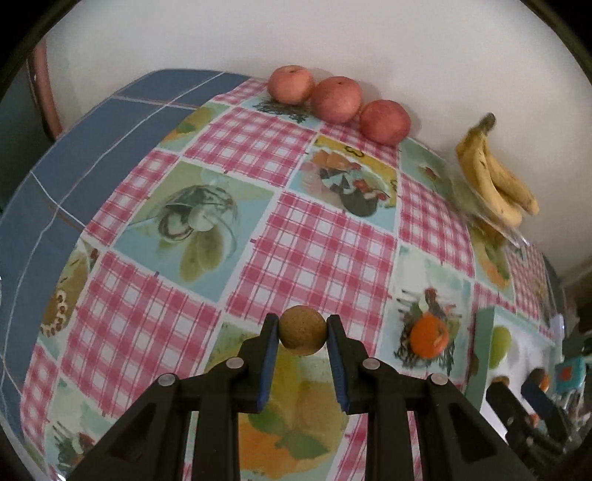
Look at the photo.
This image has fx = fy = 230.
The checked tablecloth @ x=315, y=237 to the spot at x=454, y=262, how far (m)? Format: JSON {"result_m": 0.171}
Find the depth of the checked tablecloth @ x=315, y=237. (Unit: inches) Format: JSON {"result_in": 7.8}
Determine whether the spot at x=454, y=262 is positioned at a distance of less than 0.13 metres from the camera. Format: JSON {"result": false}
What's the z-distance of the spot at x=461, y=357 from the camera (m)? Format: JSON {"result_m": 0.180}
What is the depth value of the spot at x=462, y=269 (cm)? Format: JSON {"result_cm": 22.0}
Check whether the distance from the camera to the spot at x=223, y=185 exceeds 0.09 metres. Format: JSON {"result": true}
